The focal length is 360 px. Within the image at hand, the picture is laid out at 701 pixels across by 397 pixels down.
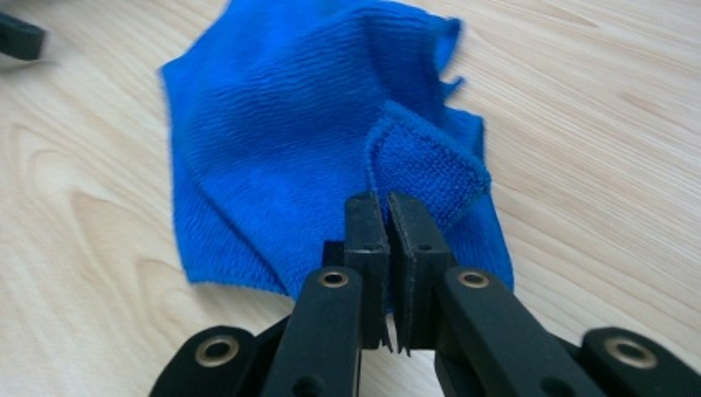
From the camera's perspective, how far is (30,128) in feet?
0.658

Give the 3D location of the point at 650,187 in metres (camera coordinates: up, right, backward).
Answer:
(0.005, 0.137, -0.162)

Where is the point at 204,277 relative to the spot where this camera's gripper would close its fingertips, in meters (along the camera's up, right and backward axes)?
(-0.023, -0.064, -0.023)

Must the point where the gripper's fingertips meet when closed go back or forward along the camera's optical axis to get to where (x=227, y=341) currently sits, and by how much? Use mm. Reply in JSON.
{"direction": "back", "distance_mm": 55}

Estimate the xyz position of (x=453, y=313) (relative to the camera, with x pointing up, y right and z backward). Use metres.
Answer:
(-0.020, 0.018, -0.063)

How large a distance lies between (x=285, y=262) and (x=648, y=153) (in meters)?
0.180

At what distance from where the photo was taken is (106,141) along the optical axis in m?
0.192

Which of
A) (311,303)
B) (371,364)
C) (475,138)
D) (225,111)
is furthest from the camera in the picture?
(475,138)

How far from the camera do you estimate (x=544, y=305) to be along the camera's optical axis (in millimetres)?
137

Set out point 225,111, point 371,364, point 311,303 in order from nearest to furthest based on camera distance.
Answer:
1. point 311,303
2. point 371,364
3. point 225,111

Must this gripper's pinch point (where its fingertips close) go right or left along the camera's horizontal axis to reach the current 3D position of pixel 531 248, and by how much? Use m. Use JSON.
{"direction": "right", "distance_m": 0.067}

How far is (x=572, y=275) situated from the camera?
0.142 metres

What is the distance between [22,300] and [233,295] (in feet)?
0.296

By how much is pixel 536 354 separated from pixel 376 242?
0.038 metres

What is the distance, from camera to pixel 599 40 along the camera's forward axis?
0.219 m

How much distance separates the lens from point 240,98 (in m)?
0.156

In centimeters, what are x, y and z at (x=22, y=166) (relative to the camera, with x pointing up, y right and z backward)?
(1.7, -17.0, -18.6)

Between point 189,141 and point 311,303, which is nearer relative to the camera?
point 311,303

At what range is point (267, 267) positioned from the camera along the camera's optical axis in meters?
0.126

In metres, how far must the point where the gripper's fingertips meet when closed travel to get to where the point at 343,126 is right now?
0.067

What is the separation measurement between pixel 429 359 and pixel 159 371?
98mm

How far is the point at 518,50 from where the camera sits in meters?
0.217

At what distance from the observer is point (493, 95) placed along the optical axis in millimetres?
198

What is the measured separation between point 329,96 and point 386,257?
0.104 metres

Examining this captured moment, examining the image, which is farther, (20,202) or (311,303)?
(20,202)

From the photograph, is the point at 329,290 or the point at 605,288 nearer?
the point at 329,290

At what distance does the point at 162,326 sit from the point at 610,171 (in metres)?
0.208
